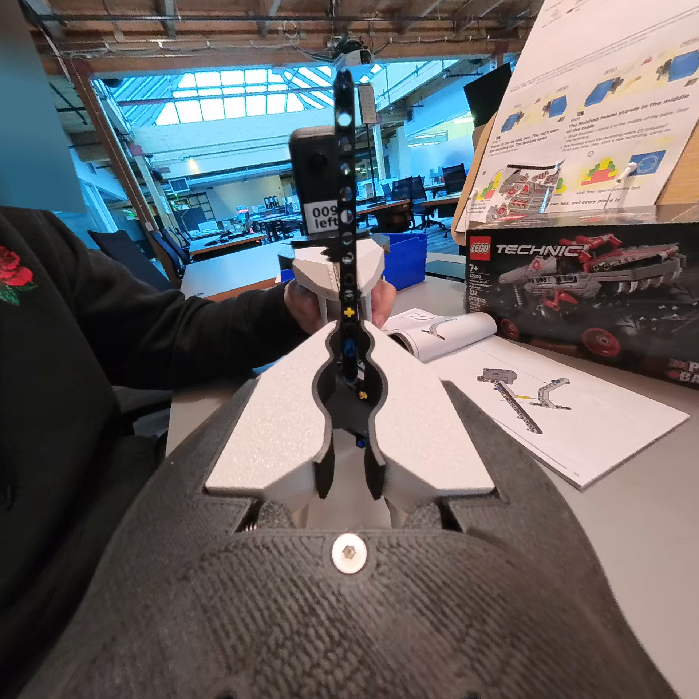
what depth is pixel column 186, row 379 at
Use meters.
0.413 m
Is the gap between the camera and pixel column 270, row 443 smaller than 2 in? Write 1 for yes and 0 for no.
0
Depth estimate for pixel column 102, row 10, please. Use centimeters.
349.5 cm
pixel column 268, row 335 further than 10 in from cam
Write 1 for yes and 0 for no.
1
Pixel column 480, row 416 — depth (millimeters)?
81 mm
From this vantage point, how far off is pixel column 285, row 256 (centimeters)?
21.6 cm
